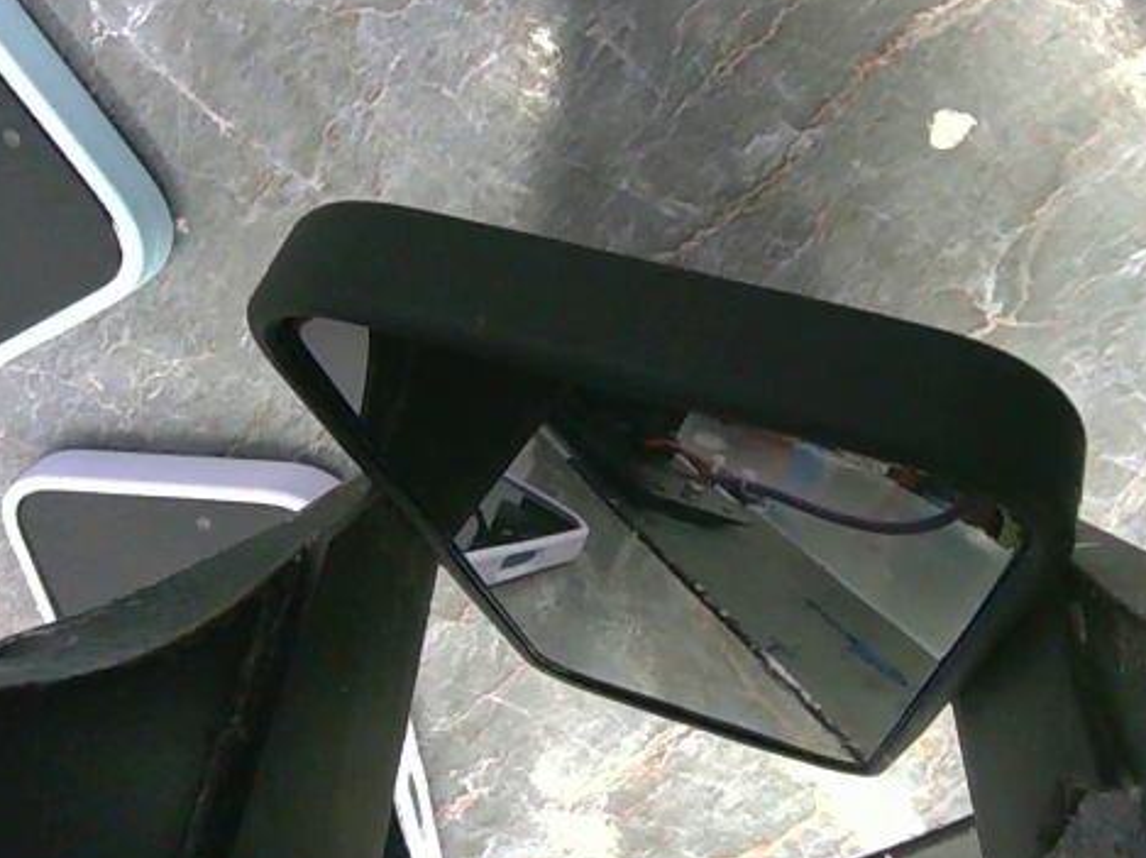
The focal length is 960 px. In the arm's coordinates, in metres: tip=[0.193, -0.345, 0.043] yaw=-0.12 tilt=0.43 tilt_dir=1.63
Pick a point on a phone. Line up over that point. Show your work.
Phone: at (35, 218)
Going straight down, the gripper lands at: (687, 463)
Offset right in the picture ≈ -0.112 m
Offset up in the picture ≈ 0.031 m
Picture right, in the arm's axes = (cos(yaw), sin(yaw)) = (cos(-0.12), sin(-0.12)) = (0.993, -0.120)
Picture up, in the arm's axes = (-sin(yaw), cos(yaw)) = (0.120, 0.993)
Move = offset right * picture right + offset up * picture up = -0.112 * (0.993, -0.120) + 0.031 * (0.120, 0.993) = (-0.107, 0.044) m
Goal = tip + move = (0.193, -0.345) + (-0.107, 0.044) = (0.086, -0.301) m
Distance to move = sqrt((-0.107)^2 + 0.044^2) = 0.116 m
Lined up before the move (within 0.02 m)? 0.116 >= 0.02, so no
